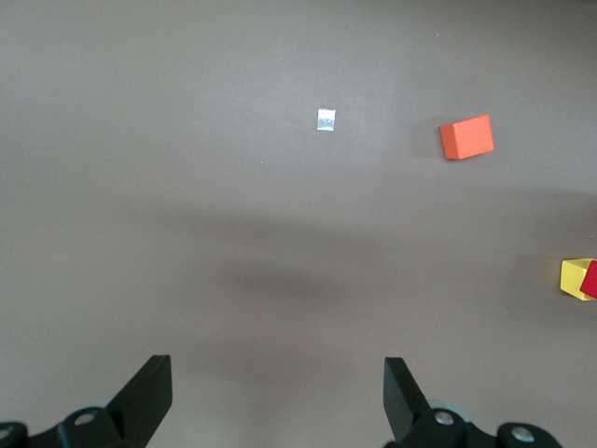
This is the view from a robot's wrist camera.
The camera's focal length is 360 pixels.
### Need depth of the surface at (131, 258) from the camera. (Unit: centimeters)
Roughly 56.9 centimeters.

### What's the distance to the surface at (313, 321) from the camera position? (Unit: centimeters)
Somewhere near 59.2 centimeters.

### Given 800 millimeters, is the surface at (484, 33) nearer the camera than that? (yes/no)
yes

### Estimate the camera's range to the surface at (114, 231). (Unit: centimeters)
It's about 56.1 centimeters away.

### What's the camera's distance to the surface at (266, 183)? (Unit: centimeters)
I'd estimate 54.8 centimeters.

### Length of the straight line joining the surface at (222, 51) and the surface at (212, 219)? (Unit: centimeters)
Straight line: 24.4 centimeters.

